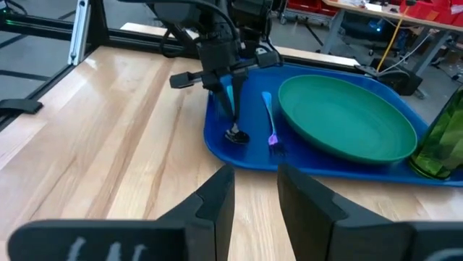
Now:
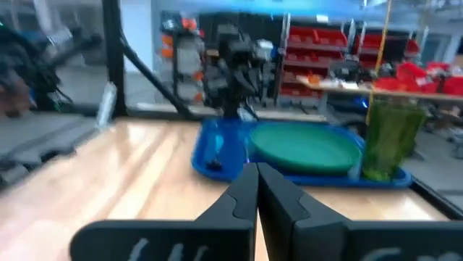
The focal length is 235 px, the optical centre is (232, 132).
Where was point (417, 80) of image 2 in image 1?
[453, 7]
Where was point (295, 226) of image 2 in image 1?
on the gripper
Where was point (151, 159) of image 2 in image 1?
[150, 121]
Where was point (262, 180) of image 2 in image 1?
on the gripper
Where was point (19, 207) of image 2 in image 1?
out of view
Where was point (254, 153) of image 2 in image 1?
[280, 118]
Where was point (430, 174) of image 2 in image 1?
[426, 114]
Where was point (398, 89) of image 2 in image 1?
[427, 17]
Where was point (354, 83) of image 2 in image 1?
[379, 4]
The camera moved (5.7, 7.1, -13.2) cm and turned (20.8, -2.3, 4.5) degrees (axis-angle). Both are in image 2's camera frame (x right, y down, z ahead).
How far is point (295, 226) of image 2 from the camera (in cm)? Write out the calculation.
Match in image 1: it moves with the camera, so can't triangulate
Depth by eye: about 5.7 cm
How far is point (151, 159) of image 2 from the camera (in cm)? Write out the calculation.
Match in image 1: (150, 121)
Lens distortion: small
With the camera's turn undone = (150, 121) rotated by (-20.8, 2.3, -4.5) degrees = (159, 215)
Shift in y = 215 - 159 = 56 px
Pixels from centre = 215 - 132 = 83 px
Depth = (focal length * move down - pixels from centre * move ahead) / shift = (235 * 7.1 - 83 * (-13.2)) / 56 = (1668.5 - (-1095.6)) / 56 = 2764.1 / 56 = 49.4 cm
